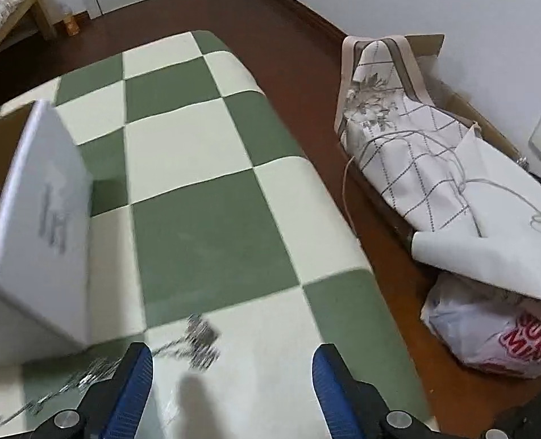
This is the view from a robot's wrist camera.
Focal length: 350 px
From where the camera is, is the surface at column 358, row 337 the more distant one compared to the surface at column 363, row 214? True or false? False.
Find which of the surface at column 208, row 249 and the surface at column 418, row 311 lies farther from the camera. surface at column 418, row 311
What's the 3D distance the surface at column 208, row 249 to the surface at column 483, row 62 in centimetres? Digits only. 73.2
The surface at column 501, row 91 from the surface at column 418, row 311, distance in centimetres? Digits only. 48.2
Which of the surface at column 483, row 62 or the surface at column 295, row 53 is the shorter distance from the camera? surface at column 483, row 62
